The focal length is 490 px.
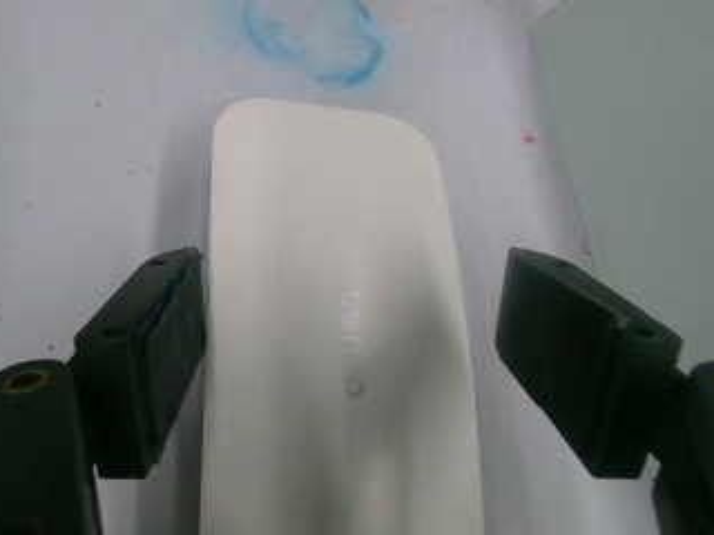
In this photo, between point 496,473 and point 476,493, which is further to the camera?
point 496,473

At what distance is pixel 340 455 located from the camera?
0.348 ft

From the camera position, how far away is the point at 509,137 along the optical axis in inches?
7.04

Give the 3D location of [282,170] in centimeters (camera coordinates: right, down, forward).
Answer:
(-1.9, -2.5, 12.3)

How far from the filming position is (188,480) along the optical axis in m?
0.114

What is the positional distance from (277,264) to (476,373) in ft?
0.236

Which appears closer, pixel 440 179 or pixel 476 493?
pixel 476 493

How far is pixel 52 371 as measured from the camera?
60 millimetres

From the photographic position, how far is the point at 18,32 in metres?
0.127

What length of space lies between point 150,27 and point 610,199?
15.8cm

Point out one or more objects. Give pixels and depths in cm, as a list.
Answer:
- block (333,277): 11.7 cm

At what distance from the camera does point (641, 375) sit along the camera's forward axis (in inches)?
2.85

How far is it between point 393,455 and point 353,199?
0.206ft

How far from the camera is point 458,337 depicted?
0.125 m

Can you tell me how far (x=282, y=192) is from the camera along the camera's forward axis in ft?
0.396

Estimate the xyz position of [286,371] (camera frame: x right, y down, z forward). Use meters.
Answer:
(-0.016, 0.023, 0.108)

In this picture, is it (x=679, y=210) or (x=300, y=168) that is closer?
(x=300, y=168)

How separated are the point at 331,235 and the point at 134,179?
0.057 m
